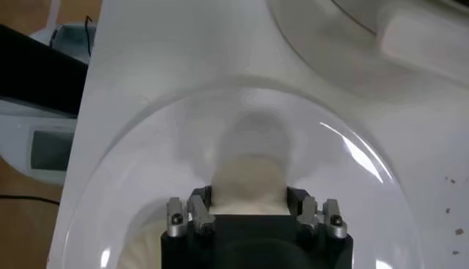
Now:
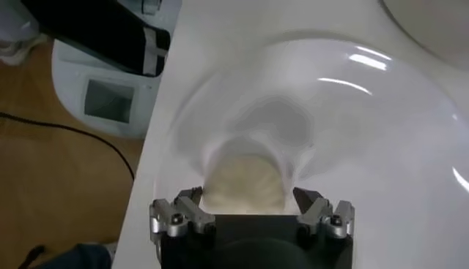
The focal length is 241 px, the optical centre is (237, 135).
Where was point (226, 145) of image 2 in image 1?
[147, 210]
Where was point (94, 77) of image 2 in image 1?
[41, 128]
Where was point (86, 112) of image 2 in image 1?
[33, 167]
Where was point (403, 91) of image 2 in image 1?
[320, 130]
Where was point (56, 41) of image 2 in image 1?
out of view
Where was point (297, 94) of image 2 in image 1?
[217, 145]
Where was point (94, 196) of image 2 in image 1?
hidden
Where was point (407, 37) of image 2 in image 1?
[320, 73]
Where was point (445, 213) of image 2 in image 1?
[381, 248]
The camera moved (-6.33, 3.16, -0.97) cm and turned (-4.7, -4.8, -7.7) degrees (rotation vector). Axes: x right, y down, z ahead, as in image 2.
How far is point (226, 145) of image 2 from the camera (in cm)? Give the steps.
Match in image 1: (147, 210)
Lens distortion: small
Corrected for the turn = (147, 210) rotated by (4.7, 4.8, 7.7) degrees = (163, 176)
Disparity in x = 163 - 226 = -63 px
Pixels from centre = 163 - 237 = -74 px
Depth = (focal length * move right - pixels from centre * move ahead) / disparity = (241 * (-6.33) - (-74) * (-0.97)) / (-63) = (-1525.53 - 71.78) / (-63) = -1597.31 / (-63) = 25.4 cm
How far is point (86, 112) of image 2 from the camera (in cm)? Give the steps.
Match in image 1: (33, 167)
Lens distortion: small
Corrected for the turn = (33, 167) rotated by (4.7, 4.8, 7.7) degrees = (65, 121)
Disparity in x = 65 - 86 = -21 px
Pixels from centre = 65 - 237 = -172 px
Depth = (focal length * move right - pixels from centre * move ahead) / disparity = (241 * (-6.33) - (-172) * (-0.97)) / (-21) = (-1525.53 - 166.84) / (-21) = -1692.37 / (-21) = 80.6 cm
